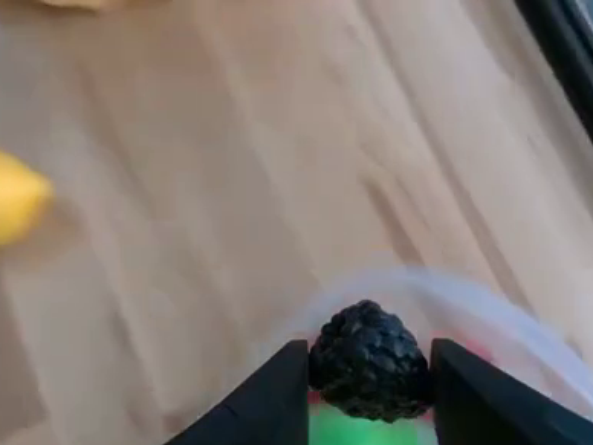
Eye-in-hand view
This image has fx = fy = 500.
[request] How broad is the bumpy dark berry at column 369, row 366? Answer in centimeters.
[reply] 2.7 centimeters
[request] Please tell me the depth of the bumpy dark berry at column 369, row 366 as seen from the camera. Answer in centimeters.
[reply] 10.0 centimeters
